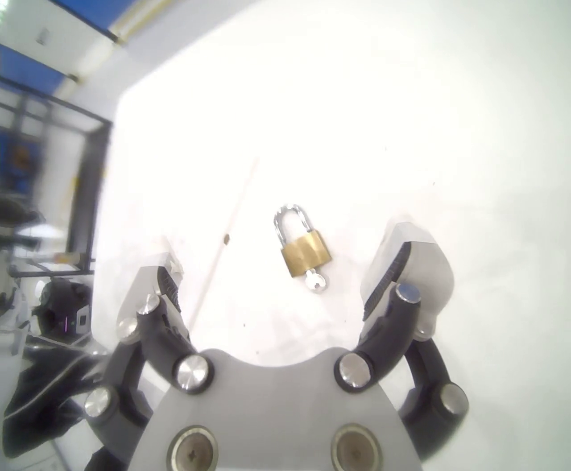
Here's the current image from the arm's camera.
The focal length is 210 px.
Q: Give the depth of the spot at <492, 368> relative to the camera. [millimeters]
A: 139mm
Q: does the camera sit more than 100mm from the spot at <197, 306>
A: yes
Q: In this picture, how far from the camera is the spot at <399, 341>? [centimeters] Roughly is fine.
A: 7cm
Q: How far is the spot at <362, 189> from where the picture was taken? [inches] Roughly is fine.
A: 8in
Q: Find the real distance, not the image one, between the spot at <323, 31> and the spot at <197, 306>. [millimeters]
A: 386mm
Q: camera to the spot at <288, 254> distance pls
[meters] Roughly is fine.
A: 0.22m
